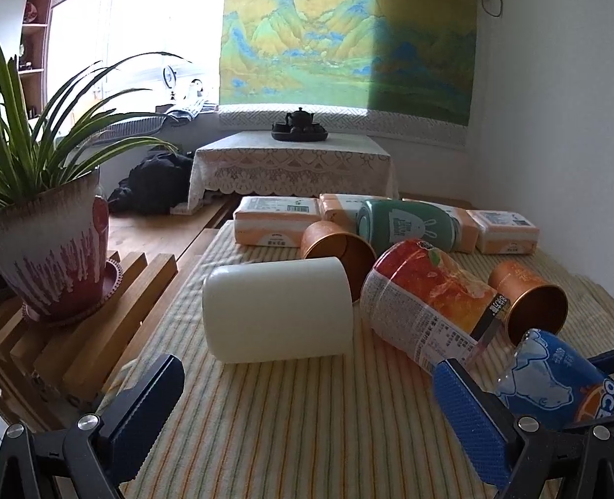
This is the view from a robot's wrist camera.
- 3D dist the spot at pixel (218, 123) to the spot at pixel (371, 128): 890 mm
- closer one (the spot at pixel (529, 145), the spot at pixel (218, 123)): the spot at pixel (529, 145)
- the spot at pixel (247, 314)-to-spot at pixel (371, 128) depth gap: 1442 mm
- camera range to the spot at pixel (529, 96): 1035 mm
